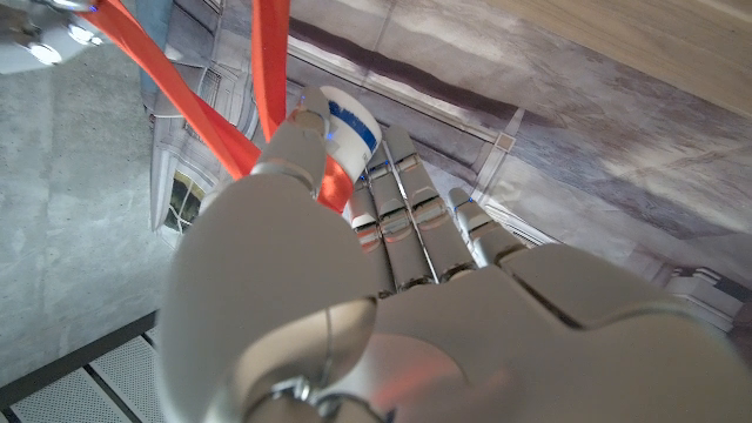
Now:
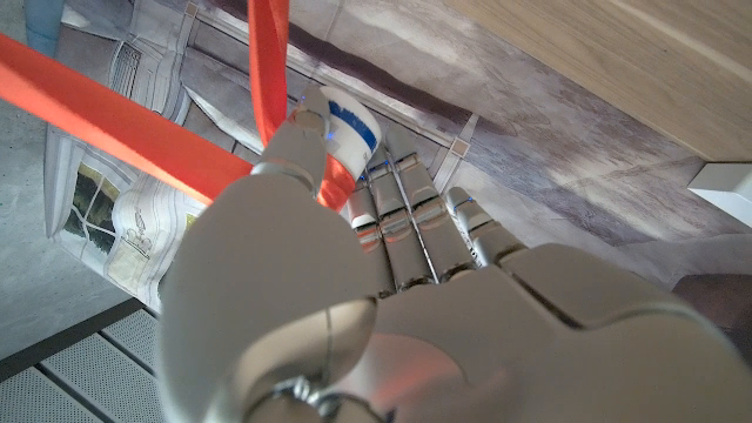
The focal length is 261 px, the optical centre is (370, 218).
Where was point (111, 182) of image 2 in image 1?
[198, 185]
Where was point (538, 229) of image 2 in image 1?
[590, 222]
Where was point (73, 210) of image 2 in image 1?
[170, 209]
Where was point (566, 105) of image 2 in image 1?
[623, 92]
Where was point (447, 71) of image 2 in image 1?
[491, 68]
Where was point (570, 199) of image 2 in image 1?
[627, 190]
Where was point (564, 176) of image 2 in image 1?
[620, 167]
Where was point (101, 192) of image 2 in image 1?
[191, 193]
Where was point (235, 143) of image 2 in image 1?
hidden
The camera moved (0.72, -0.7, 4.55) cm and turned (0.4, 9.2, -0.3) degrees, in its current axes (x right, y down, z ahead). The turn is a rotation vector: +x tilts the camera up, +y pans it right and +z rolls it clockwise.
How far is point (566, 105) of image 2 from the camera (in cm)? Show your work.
Same point in image 1: (623, 92)
Lens distortion: small, but non-square pixels can throw off triangulation
Depth by eye ≈ 44.0 cm
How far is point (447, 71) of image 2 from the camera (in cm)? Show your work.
Same point in image 1: (491, 68)
Lens distortion: small, but non-square pixels can throw off triangulation
Depth by eye ≈ 46.1 cm
